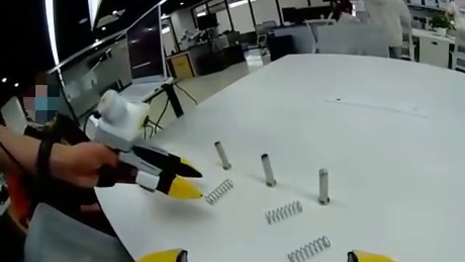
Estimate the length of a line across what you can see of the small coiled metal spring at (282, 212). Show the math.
Actual size: about 5.4 cm
Endpoints: (266, 218), (301, 206)
Apparent size = sqrt((301 - 266)^2 + (218 - 206)^2) = 37 px
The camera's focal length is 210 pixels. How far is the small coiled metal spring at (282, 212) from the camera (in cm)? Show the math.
Depth = focal length * actual size / apparent size = 210 * 5.4 / 37 = 30.6 cm
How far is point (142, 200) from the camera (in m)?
0.387
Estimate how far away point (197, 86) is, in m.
3.861
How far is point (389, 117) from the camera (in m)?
0.429
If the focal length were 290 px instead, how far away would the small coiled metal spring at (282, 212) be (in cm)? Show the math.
Depth = focal length * actual size / apparent size = 290 * 5.4 / 37 = 42.3 cm
